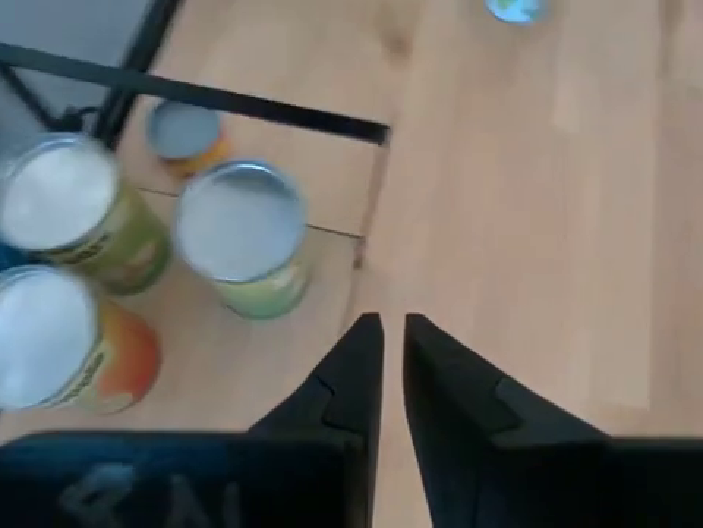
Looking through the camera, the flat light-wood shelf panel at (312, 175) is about 41.2cm away.
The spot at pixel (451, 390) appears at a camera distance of 7.3cm.
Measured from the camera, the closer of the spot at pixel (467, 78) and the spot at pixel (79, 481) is the spot at pixel (79, 481).
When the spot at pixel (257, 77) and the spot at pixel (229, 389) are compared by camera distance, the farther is the spot at pixel (257, 77).
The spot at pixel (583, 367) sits 36.9cm from the camera.
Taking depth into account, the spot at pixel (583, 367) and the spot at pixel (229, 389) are 26.6cm apart.
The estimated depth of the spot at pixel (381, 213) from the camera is 40.4cm.
